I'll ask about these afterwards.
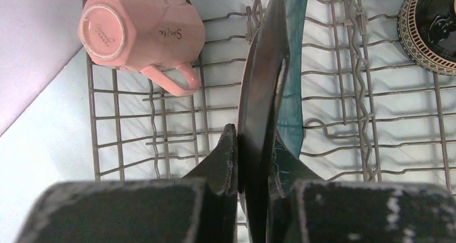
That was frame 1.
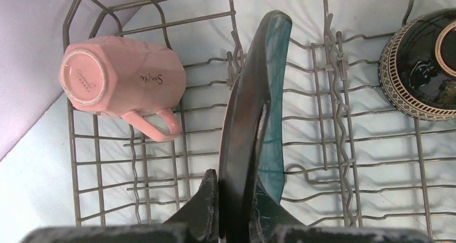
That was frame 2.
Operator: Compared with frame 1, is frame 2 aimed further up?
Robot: yes
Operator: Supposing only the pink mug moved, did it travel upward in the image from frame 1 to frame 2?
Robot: no
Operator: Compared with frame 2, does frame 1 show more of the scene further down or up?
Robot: down
